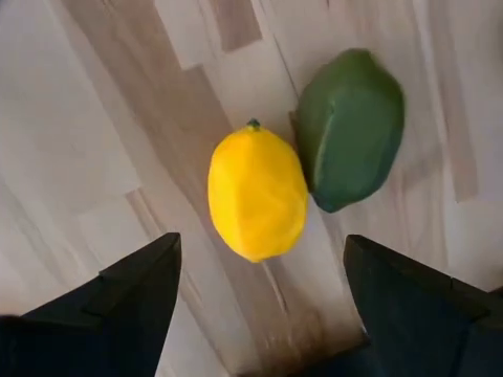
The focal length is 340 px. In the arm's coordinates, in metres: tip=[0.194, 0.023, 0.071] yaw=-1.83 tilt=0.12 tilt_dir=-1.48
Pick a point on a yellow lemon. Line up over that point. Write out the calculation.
Yellow lemon: pixel (258, 194)
Where the gripper would land: (250, 203)
Error right in the picture ≈ 0.004 m
Error up in the picture ≈ 0.004 m
Picture right, in the arm's axes = (cos(yaw), sin(yaw)) = (cos(-1.83), sin(-1.83)) = (-0.256, -0.967)
Picture up, in the arm's axes = (-sin(yaw), cos(yaw)) = (0.967, -0.256)
Move = error right * picture right + error up * picture up = 0.004 * (-0.256, -0.967) + 0.004 * (0.967, -0.256) = (0.003, -0.005) m
New position = tip + move = (0.194, 0.023) + (0.003, -0.005) = (0.197, 0.018) m
Length of the move = sqrt(0.003^2 + (-0.005)^2) = 0.006 m
Lined up before the move (within 0.02 m)? 0.006 < 0.02, so yes
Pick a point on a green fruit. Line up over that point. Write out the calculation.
Green fruit: pixel (349, 128)
Where the gripper would land: (250, 203)
Error right in the picture ≈ 0.045 m
Error up in the picture ≈ 0.033 m
Picture right, in the arm's axes = (cos(yaw), sin(yaw)) = (cos(-1.83), sin(-1.83)) = (-0.256, -0.967)
Picture up, in the arm's axes = (-sin(yaw), cos(yaw)) = (0.967, -0.256)
Move = error right * picture right + error up * picture up = 0.045 * (-0.256, -0.967) + 0.033 * (0.967, -0.256) = (0.020, -0.052) m
New position = tip + move = (0.194, 0.023) + (0.020, -0.052) = (0.214, -0.029) m
Length of the move = sqrt(0.020^2 + (-0.052)^2) = 0.056 m
Lined up before the move (within 0.02 m)? 0.056 >= 0.02, so no
